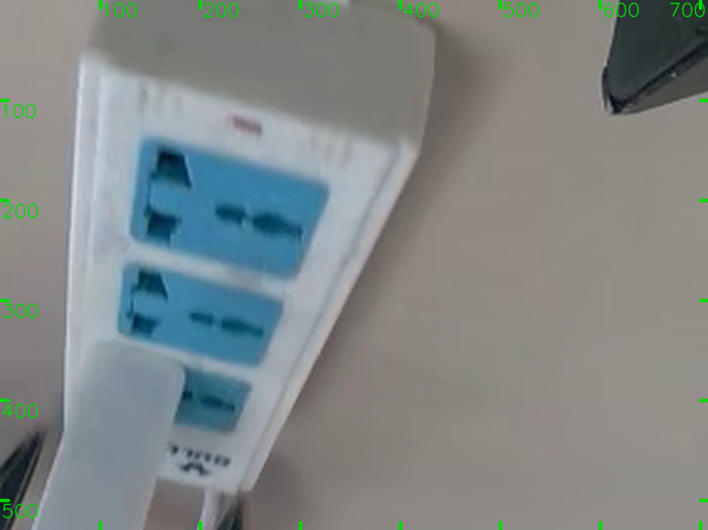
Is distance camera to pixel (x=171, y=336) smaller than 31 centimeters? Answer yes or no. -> Yes.
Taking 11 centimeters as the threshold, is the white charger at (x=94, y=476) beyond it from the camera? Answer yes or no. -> Yes.
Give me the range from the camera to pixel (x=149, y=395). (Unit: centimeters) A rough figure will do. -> 22
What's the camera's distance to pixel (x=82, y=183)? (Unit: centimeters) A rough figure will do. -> 17
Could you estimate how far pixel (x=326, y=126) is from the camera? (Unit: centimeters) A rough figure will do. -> 15
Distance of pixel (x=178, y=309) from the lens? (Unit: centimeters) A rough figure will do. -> 20
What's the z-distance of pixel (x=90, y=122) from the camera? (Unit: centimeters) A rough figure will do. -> 16
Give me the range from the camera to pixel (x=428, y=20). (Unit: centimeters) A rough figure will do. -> 17
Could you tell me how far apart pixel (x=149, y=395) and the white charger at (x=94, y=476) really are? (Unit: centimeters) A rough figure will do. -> 2
